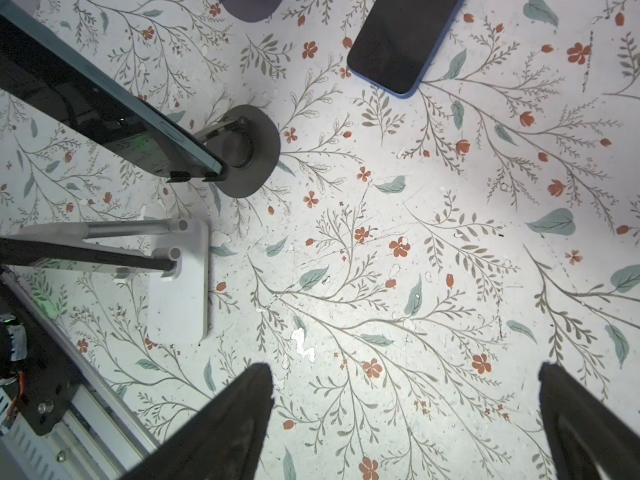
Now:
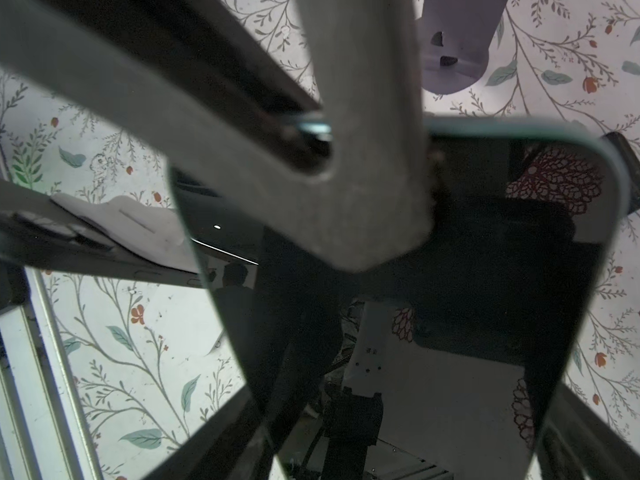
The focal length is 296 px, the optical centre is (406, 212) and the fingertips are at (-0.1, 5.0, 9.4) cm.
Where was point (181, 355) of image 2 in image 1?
[191, 351]
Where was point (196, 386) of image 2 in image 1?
[211, 366]
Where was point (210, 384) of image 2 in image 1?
[220, 360]
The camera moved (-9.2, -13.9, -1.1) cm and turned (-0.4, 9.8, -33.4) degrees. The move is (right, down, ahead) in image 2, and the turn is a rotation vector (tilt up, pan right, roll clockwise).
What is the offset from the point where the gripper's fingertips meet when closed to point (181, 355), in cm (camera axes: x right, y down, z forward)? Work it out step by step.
Same point in image 1: (191, 351)
Lens distortion: small
Corrected for the turn = (191, 351) rotated by (0.4, -9.8, 33.4) degrees = (53, 191)
Shift in y = 191 - 355 = -164 px
Pixels from centre = 191 - 212 = -21 px
Depth = (focal length * move down - pixels from centre * move ahead) / shift = (296 * (-13.9) - (-21) * (-1.1)) / (-164) = (-4114.4 - 23.1) / (-164) = -4137.5 / (-164) = 25.2 cm
Right of the camera: about -19.2 cm
Down from the camera: about 11.5 cm
From the fingertips = (right, down, depth) - fingertips = (-19.2, 11.5, 25.2) - (-0.1, 5.0, 9.4) = (-19.1, 6.5, 15.8) cm
Between the fingers? no
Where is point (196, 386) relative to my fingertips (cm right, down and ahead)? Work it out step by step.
Same point in image 1: (211, 366)
Lens distortion: small
Corrected for the turn = (211, 366) rotated by (0.4, -9.8, 33.4) degrees = (66, 219)
Shift in y = 219 - 386 = -167 px
Pixels from centre = 219 - 212 = 7 px
Depth = (focal length * move down - pixels from centre * move ahead) / shift = (296 * (-13.9) - 7 * (-1.1)) / (-167) = (-4114.4 - (-7.7)) / (-167) = -4106.7 / (-167) = 24.6 cm
Right of the camera: about -17.6 cm
Down from the camera: about 13.6 cm
From the fingertips = (right, down, depth) - fingertips = (-17.6, 13.6, 24.6) - (-0.1, 5.0, 9.4) = (-17.5, 8.6, 15.2) cm
Between the fingers? no
